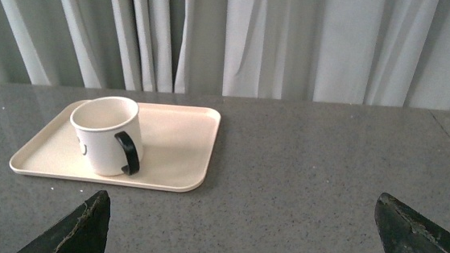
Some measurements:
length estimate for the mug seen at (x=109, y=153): 121 mm
